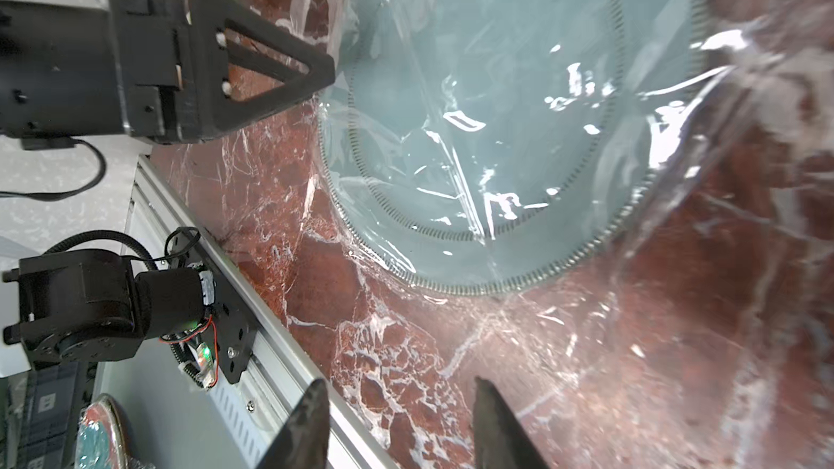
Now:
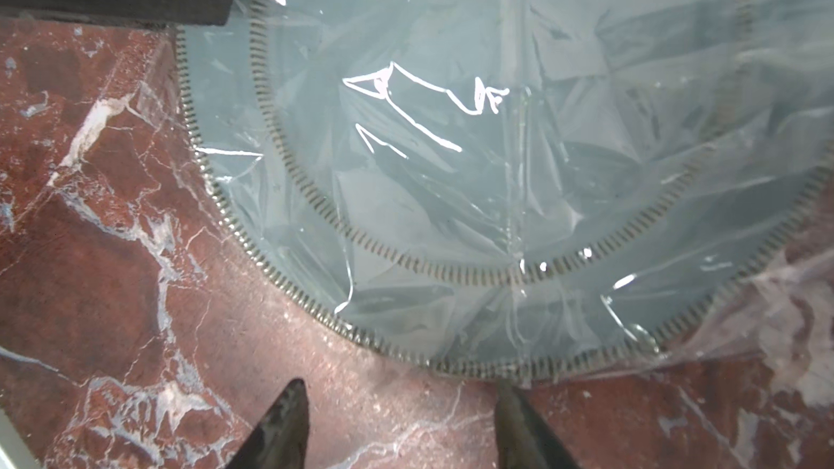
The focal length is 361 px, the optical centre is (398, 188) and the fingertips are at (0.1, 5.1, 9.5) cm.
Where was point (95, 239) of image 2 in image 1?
[324, 248]
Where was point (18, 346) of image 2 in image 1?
[307, 318]
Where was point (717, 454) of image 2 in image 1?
[764, 235]
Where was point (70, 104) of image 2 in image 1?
[300, 186]
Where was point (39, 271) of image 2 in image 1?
[306, 275]
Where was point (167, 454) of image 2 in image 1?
[381, 357]
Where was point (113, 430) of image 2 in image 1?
[354, 351]
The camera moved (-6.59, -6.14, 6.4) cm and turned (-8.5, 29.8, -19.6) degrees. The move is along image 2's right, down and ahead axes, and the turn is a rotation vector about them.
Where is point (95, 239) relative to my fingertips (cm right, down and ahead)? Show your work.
Match in image 1: (324, 248)
Lens distortion: small
Without the rotation = (324, 248) rotated by (8.5, -29.8, 19.6) degrees = (73, 128)
Shift in y = 128 - 239 = -111 px
Pixels from centre = 128 - 188 = -60 px
Depth = (focal length * move down - pixels from centre * move ahead) / shift = (361 * (-6.14) - (-60) * 6.4) / (-111) = (-2216.54 - (-384)) / (-111) = -1832.54 / (-111) = 16.5 cm
Right of the camera = (x - centre x) * depth / focal length = (95 - 398) * 16.5 / 361 = -13.8 cm
Down from the camera = (y - centre y) * depth / focal length = (239 - 188) * 16.5 / 361 = 2.3 cm
Offset = (right, down, depth) - fingertips = (-13.8, 2.3, 16.5) - (0.1, 5.1, 9.5) = (-13.9, -2.8, 7.0) cm
Between the fingers? no
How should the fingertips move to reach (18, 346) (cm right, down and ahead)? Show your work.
Match in image 1: (307, 318)
Lens distortion: small
Without the rotation = (307, 318) rotated by (8.5, -29.8, 19.6) degrees = (15, 207)
Shift in y = 207 - 346 = -139 px
Pixels from centre = 207 - 188 = 19 px
Depth = (focal length * move down - pixels from centre * move ahead) / shift = (361 * (-6.14) - 19 * 6.4) / (-139) = (-2216.54 - 121.6) / (-139) = -2338.14 / (-139) = 16.8 cm
Right of the camera ≈ -17.8 cm
Down from the camera ≈ 6.9 cm
Offset = (right, down, depth) - fingertips = (-17.8, 6.9, 16.8) - (0.1, 5.1, 9.5) = (-17.9, 1.8, 7.3) cm
Between the fingers? no
